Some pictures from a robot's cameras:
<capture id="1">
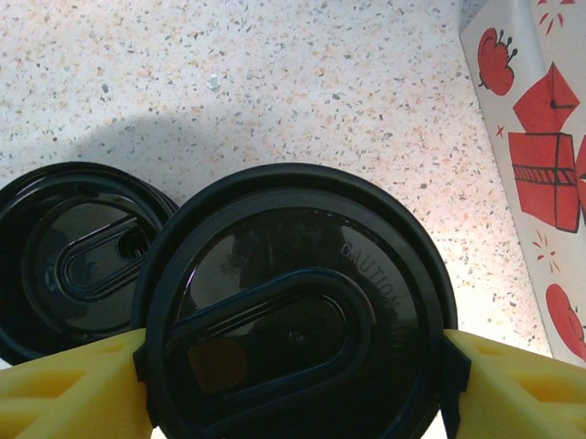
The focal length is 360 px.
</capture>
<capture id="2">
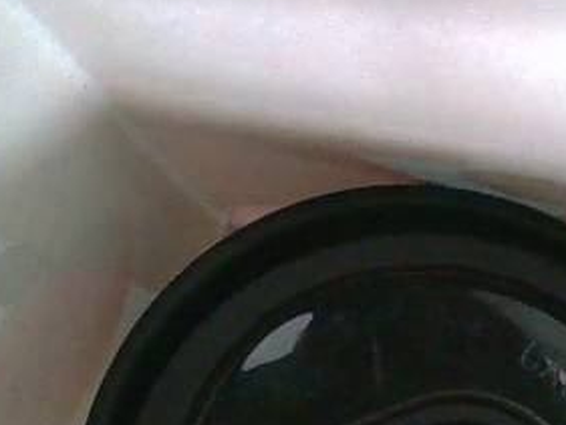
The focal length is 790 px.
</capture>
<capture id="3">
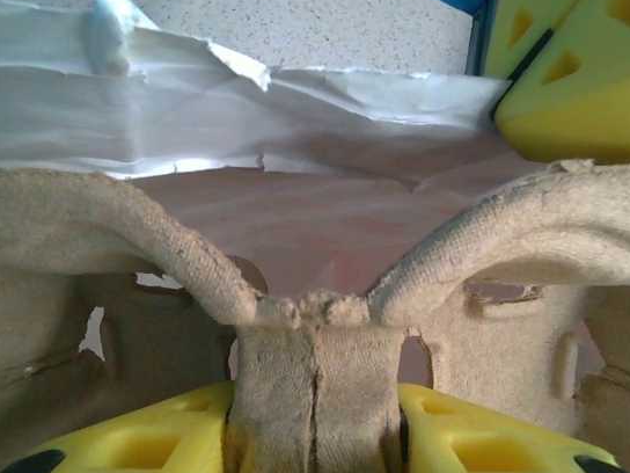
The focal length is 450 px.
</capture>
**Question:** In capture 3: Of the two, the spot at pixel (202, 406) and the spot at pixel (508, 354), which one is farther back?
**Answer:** spot at pixel (508, 354)

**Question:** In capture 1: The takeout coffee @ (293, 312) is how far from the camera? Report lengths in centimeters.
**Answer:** 9.0

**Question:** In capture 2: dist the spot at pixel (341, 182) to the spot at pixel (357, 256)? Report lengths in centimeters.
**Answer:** 3.2

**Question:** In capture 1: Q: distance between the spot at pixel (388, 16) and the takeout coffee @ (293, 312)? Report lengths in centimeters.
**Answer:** 20.4

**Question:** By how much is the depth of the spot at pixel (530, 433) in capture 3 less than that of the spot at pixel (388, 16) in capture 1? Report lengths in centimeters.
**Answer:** 14.9

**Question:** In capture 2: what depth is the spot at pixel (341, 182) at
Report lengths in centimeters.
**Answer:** 12.6

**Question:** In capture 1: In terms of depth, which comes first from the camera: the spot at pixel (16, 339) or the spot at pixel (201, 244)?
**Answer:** spot at pixel (201, 244)

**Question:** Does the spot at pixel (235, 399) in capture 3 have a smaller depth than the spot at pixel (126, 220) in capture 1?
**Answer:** Yes.

